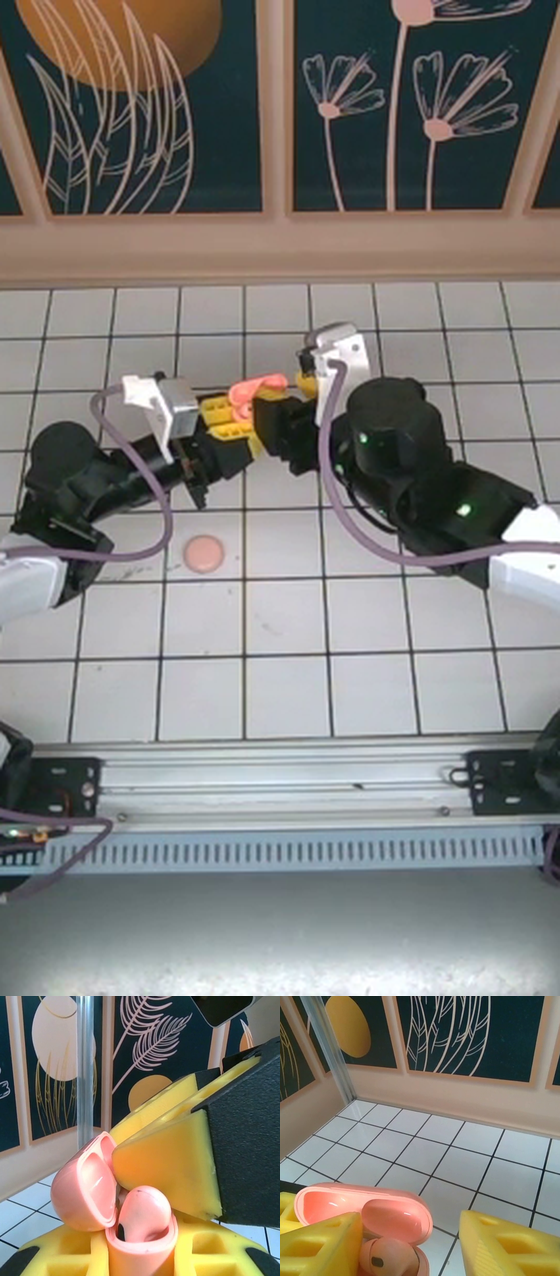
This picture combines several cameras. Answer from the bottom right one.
Q1. Quick one: gripper-relative move to the case at <367, 1209>, all three components?
A1. Left 0.018 metres, then up 0.003 metres, then forward 0.005 metres

Q2. Move the end effector until it points at the earbud at <388, 1258> — how far in each direction, sideways and vertical?
A2. Left 0.008 metres, then down 0.004 metres

Q3. Tell me the distance between the camera and the earbud at <388, 1258>.
(A) 0.046 metres
(B) 0.083 metres
A3. B

